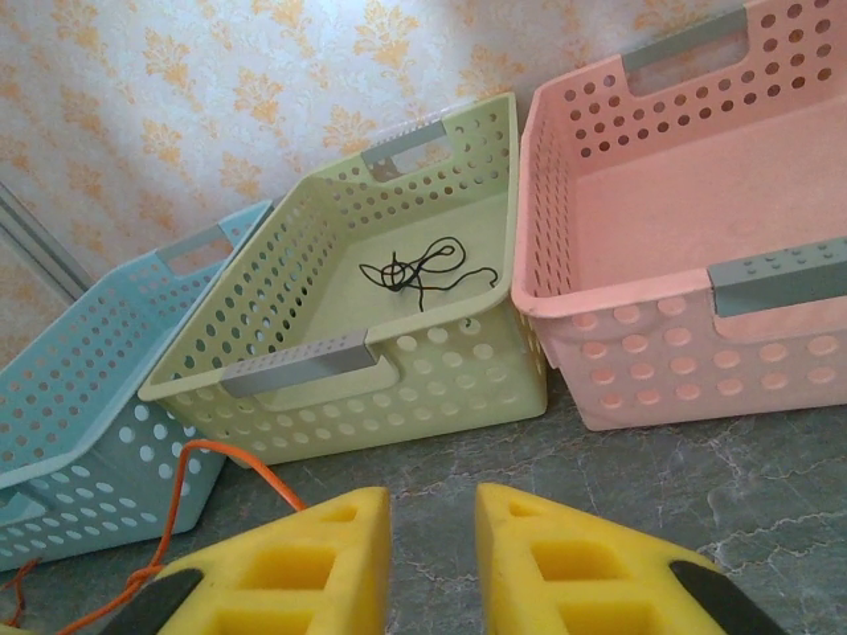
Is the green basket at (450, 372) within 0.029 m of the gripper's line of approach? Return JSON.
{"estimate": false}

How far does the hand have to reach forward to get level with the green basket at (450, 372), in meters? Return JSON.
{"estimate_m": 0.131}

